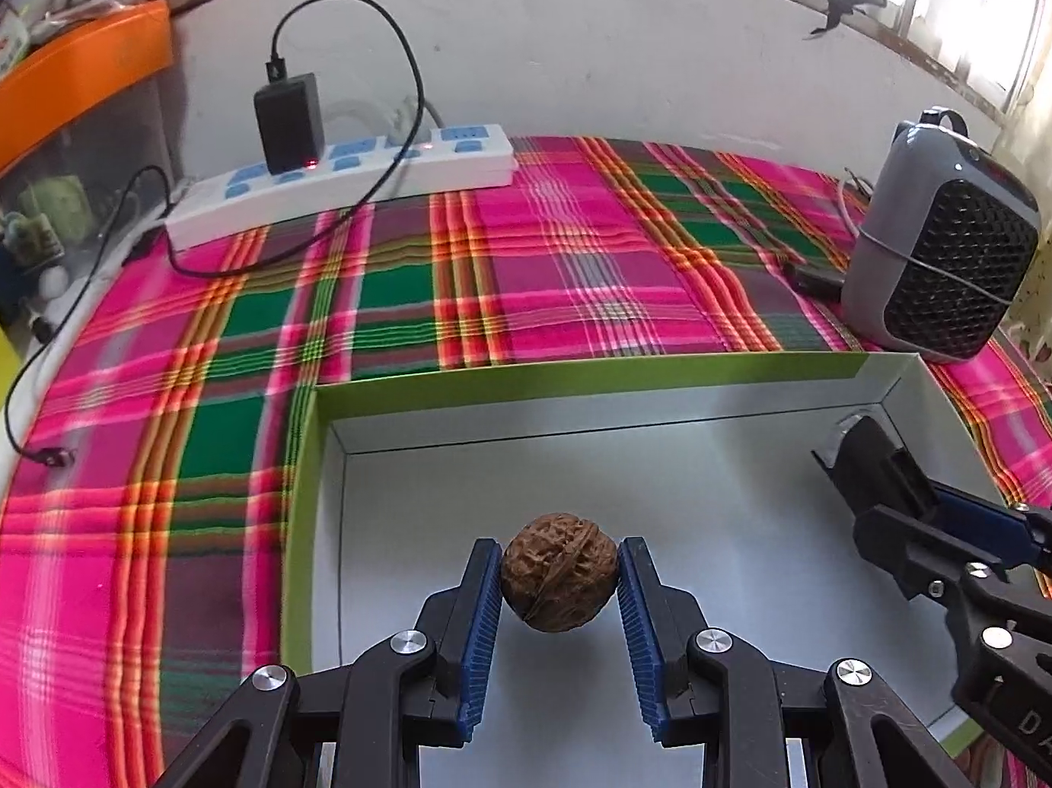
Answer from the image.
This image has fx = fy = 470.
Question: To focus on the white power strip instead of the walnut, should a photographer set the lens nearer or farther?
Answer: farther

Question: Assuming they are the same real size, which would fill more of this camera's frame, the white power strip or the walnut?
Answer: the walnut

